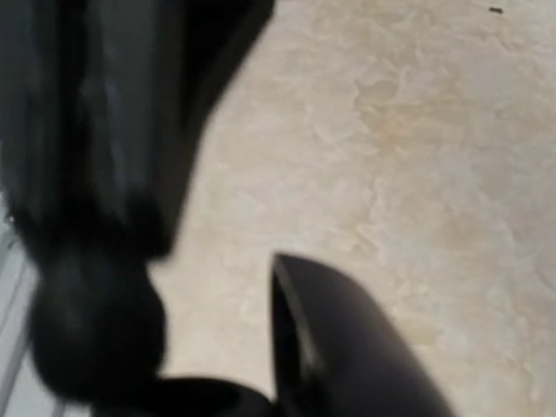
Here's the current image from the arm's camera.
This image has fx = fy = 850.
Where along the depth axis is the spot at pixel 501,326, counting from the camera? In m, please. Close to 0.388 m.
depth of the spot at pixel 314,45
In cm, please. The depth is 59.8 cm.
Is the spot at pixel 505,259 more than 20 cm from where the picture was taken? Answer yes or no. yes
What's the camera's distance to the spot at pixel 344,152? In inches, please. 19.7 in, roughly.
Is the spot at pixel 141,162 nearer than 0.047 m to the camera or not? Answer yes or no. no
